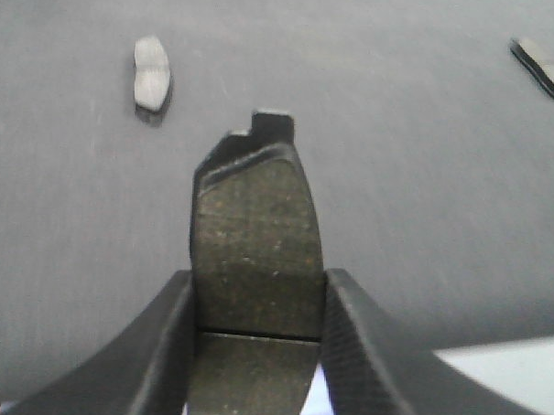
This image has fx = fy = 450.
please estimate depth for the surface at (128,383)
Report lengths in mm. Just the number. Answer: 72
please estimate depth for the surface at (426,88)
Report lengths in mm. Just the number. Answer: 505
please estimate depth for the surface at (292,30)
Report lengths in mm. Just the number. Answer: 523
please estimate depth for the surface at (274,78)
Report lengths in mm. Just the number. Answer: 472
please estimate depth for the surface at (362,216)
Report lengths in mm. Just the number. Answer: 399
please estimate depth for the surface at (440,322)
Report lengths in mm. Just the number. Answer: 379
